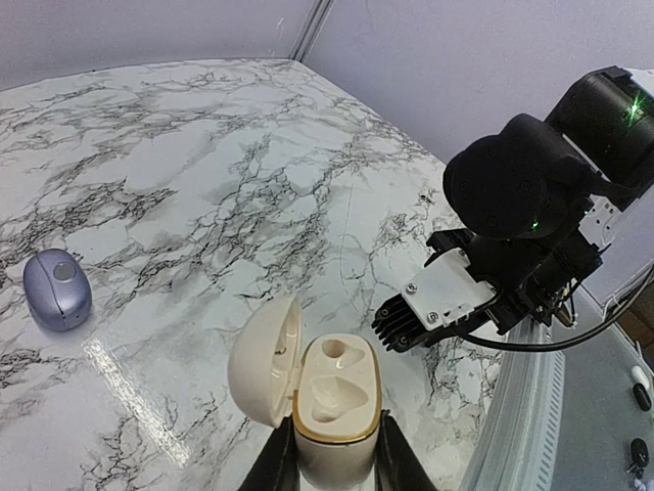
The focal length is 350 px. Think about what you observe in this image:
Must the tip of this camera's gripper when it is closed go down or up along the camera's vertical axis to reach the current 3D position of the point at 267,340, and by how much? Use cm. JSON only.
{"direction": "up", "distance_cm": 3.1}

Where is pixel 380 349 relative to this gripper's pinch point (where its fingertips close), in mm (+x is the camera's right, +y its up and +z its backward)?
(42, -34, -210)

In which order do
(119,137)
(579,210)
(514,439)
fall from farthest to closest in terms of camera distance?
(119,137) → (514,439) → (579,210)

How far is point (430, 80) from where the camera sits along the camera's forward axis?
0.695 metres

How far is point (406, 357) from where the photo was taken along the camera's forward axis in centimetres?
30.9

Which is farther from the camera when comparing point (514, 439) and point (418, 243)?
point (418, 243)

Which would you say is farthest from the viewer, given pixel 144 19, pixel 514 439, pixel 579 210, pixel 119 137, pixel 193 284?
pixel 144 19

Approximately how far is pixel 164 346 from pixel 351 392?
0.187 m

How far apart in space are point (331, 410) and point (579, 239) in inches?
20.46

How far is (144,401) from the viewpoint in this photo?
0.615 ft

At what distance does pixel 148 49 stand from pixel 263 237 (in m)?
0.465

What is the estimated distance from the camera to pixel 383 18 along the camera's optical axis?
68.5 centimetres

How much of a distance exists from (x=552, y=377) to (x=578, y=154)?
1.185 ft

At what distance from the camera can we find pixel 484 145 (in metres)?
0.168

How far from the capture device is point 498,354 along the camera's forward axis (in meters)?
0.368

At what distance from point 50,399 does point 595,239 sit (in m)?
0.631

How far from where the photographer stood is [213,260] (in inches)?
11.34

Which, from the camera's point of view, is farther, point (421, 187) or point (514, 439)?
point (421, 187)

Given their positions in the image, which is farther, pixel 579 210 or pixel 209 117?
pixel 209 117

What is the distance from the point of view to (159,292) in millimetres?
245

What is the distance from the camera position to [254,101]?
0.523m

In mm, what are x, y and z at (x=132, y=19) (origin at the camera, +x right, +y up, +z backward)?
(-333, 385, -415)

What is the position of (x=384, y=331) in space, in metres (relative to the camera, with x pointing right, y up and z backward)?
(0.034, -0.052, -0.223)

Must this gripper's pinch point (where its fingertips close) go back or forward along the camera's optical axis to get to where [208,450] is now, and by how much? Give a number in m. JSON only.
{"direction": "forward", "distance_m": 0.093}

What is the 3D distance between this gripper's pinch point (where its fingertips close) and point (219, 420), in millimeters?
146

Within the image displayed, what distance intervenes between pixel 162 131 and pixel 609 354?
0.861m

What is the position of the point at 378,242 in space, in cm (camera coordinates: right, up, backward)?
(5.4, 1.2, -40.7)
